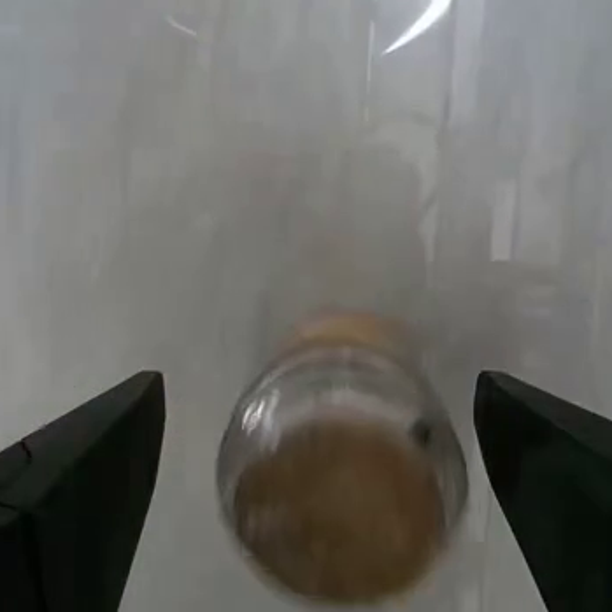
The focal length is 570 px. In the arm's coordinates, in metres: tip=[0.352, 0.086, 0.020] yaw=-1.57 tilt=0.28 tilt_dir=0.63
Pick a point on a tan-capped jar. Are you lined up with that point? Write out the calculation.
Tan-capped jar: at (342, 472)
Where the gripper would land: (326, 400)
Offset right in the picture ≈ 0.005 m
Offset up in the picture ≈ -0.003 m
Picture right, in the arm's axes = (cos(yaw), sin(yaw)) = (cos(-1.57), sin(-1.57)) = (0.001, -1.000)
Picture up, in the arm's axes = (-sin(yaw), cos(yaw)) = (1.000, 0.001)
Move = offset right * picture right + offset up * picture up = 0.005 * (0.001, -1.000) + (-0.003) * (1.000, 0.001) = (-0.003, -0.005) m
Target = tip + move = (0.352, 0.086) + (-0.003, -0.005) = (0.349, 0.081) m
Length of the move = sqrt((-0.003)^2 + (-0.005)^2) = 0.006 m
Lined up (within 0.02 m)? 0.006 < 0.02, so yes
